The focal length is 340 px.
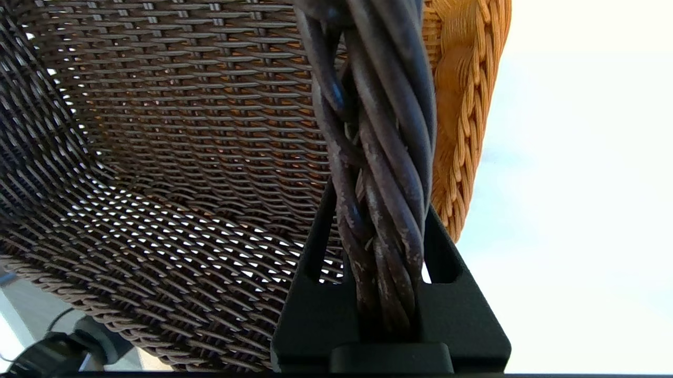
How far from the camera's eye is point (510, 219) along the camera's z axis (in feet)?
1.021

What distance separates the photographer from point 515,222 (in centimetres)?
31.1

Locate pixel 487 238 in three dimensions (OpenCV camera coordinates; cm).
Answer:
(14.4, 4.6, 32.4)

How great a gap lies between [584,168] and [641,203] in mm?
51

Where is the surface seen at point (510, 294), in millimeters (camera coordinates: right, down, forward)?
(170, 102, 332)

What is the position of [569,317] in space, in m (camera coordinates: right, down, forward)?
(0.222, 0.121, 0.322)

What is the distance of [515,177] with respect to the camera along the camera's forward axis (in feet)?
0.977

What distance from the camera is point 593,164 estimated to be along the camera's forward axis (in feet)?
0.903

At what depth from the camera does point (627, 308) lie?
30.4 centimetres

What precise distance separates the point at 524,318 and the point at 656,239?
130mm

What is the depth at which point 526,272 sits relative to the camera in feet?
1.050

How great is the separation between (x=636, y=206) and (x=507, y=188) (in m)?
0.097

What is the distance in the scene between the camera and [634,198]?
27.3 centimetres

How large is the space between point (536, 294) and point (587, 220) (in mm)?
85

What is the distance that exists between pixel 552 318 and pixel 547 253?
0.233ft

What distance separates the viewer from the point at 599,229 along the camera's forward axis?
0.951 feet

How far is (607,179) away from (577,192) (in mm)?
23

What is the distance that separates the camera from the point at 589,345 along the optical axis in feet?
1.069
